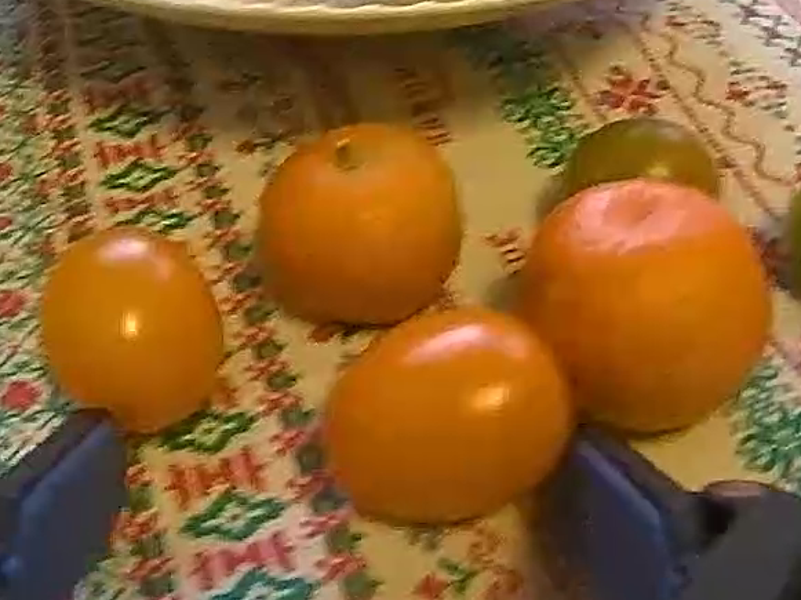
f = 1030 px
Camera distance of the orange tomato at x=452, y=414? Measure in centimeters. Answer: 14.5 cm
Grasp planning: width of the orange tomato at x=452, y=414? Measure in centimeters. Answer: 3.7 cm
